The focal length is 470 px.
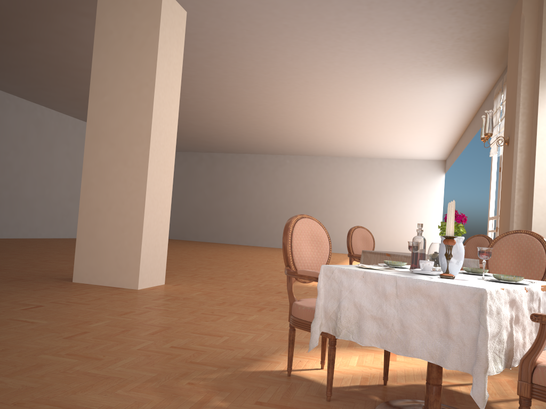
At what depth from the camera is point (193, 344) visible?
323 cm

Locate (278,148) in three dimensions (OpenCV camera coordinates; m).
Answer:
(0.22, -2.45, 18.82)

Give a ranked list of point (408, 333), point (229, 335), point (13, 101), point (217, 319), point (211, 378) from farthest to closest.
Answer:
point (13, 101) > point (217, 319) > point (229, 335) > point (211, 378) > point (408, 333)

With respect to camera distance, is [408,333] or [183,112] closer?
[408,333]

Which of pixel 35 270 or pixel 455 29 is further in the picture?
pixel 455 29

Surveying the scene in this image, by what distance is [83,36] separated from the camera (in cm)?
844

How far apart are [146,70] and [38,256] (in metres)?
4.84

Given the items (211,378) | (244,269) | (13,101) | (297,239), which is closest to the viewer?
(211,378)

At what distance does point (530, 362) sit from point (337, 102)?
10.4m

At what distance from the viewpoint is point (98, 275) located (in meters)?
5.66

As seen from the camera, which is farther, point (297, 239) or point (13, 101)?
point (13, 101)

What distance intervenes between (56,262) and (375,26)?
638 cm

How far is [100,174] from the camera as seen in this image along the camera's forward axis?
18.8 feet

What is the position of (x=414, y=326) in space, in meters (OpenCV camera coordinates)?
(0.54, 0.45, 1.82)

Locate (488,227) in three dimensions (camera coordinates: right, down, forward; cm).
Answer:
(392, 32, 861)

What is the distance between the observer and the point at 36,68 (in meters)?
10.5

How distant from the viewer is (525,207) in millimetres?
4741

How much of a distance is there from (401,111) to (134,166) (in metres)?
8.20

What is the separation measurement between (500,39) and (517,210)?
383 centimetres

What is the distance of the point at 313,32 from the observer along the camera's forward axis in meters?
7.57

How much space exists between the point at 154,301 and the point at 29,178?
36.3 feet

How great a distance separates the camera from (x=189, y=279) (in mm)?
6887

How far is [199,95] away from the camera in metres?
11.8
